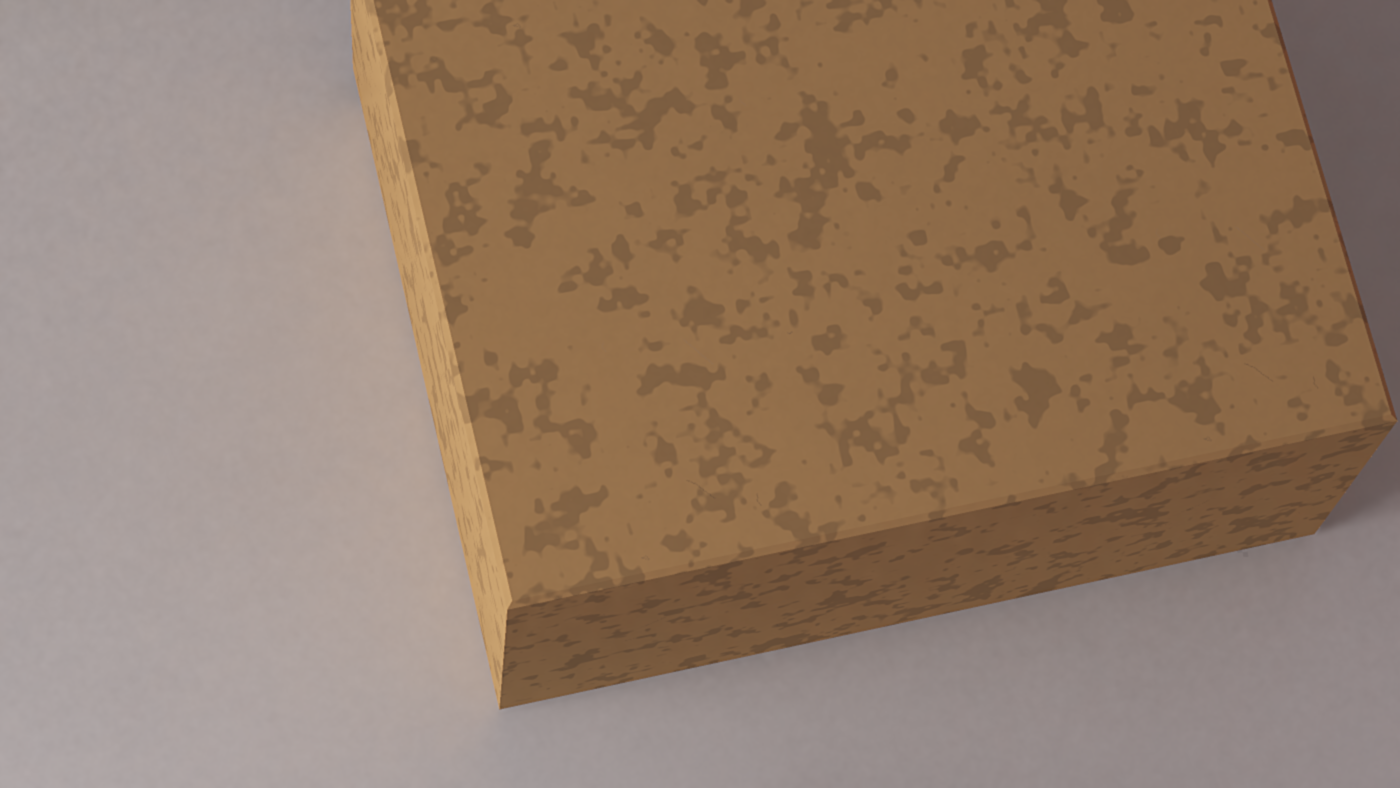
From the camera, how far is pixel <1037, 268>, in metres? Answer: Approx. 0.537 m
How far is pixel <661, 718> from where the picture was taken, in metres? Answer: Approx. 0.571 m
Quick one: depth of pixel <461, 163>, in metres? Answer: Approx. 0.536 m
distance pixel <1037, 268> and pixel <867, 64>
Report lengths in metres. Answer: Approx. 0.035 m
More than 0.3 m between the camera and pixel <11, 746>? Answer yes or no. Answer: Yes
In this picture, how far from the camera is pixel <867, 64>, in metres? Answer: Approx. 0.544 m
